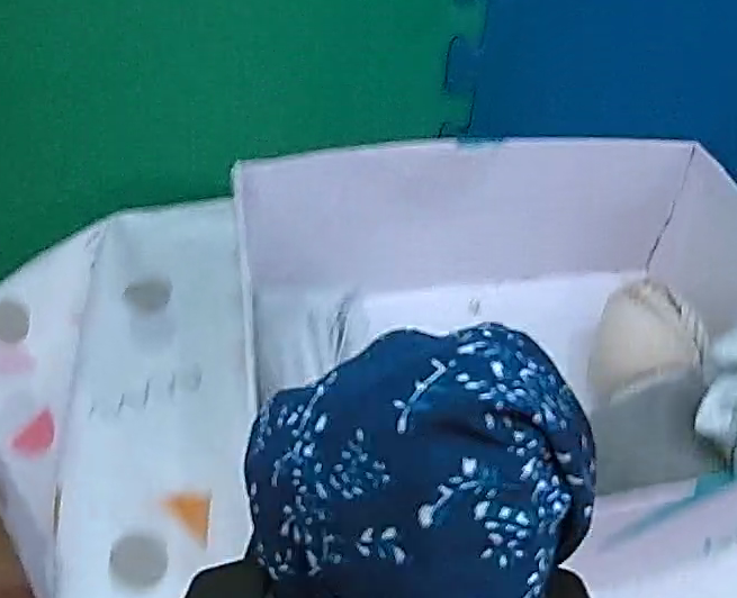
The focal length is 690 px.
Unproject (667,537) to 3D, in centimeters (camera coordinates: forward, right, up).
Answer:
(26.0, 12.6, -10.0)

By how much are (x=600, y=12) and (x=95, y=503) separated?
0.43 meters

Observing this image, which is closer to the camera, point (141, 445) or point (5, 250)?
point (141, 445)

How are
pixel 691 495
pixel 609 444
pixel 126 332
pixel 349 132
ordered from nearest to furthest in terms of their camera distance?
pixel 691 495 < pixel 609 444 < pixel 126 332 < pixel 349 132

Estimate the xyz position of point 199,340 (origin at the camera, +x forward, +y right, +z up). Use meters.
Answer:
(0.389, -0.097, -0.023)

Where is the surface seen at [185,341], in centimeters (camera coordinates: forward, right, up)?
(38.7, -10.5, -2.4)

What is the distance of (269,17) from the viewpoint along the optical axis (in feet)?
1.34

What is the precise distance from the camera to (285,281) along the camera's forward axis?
1.288 feet

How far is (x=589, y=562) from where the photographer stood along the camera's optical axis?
25.8 centimetres

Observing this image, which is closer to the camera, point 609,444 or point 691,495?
point 691,495

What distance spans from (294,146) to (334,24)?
9.5 centimetres

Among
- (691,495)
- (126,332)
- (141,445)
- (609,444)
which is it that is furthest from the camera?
(126,332)

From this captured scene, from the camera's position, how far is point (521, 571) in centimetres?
7.3

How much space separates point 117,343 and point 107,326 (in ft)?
0.05

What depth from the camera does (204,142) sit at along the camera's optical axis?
46.3 cm

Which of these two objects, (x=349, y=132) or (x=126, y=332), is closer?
(x=126, y=332)

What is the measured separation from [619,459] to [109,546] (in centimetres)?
23.8

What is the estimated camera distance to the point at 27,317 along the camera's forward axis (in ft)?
1.36

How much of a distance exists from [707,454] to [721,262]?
0.471 ft

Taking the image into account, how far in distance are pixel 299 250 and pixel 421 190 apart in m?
0.07

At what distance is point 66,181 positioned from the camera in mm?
460

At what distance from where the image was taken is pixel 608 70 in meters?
0.46

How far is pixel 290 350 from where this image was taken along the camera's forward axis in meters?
0.32
